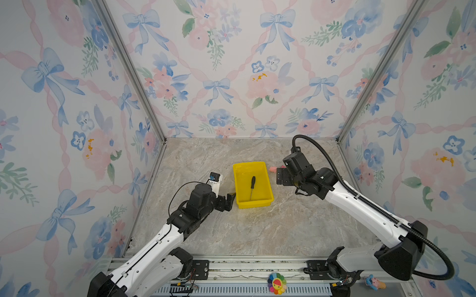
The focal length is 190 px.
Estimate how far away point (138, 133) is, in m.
0.99
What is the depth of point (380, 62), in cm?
86.4
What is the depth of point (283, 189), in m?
1.00
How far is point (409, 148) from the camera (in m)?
0.76
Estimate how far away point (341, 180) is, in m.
0.51
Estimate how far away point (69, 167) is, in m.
0.56
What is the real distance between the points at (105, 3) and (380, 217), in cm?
114.8
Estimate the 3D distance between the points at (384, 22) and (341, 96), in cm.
34.3
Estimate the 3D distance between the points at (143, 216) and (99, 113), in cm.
50.1
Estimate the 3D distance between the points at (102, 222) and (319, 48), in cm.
116.4
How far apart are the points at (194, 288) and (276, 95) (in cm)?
97.6
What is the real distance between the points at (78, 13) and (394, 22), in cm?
118.1
